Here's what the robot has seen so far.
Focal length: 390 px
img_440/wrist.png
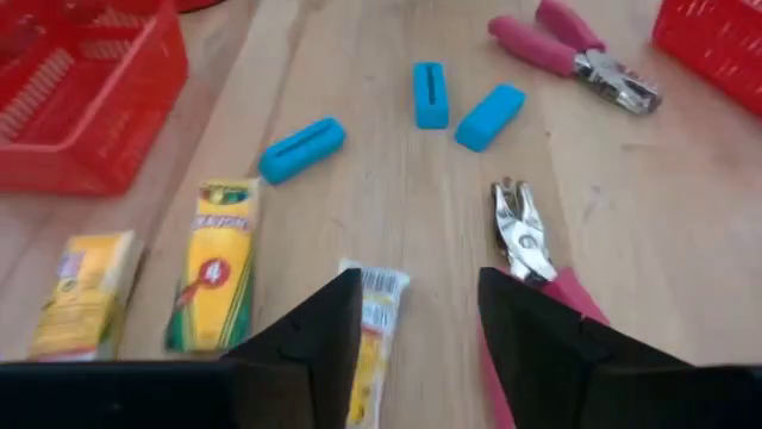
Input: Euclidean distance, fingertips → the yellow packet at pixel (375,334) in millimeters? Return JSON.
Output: {"result_mm": 71}
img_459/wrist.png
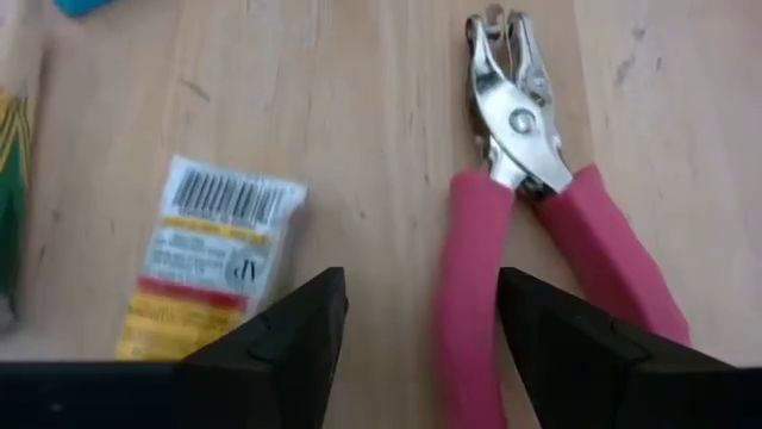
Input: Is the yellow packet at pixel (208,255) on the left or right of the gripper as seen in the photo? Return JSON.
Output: {"result": "left"}
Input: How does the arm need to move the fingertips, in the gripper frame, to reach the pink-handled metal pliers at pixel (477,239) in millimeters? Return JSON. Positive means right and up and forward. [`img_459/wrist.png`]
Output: {"right_mm": 13, "up_mm": 17, "forward_mm": -8}
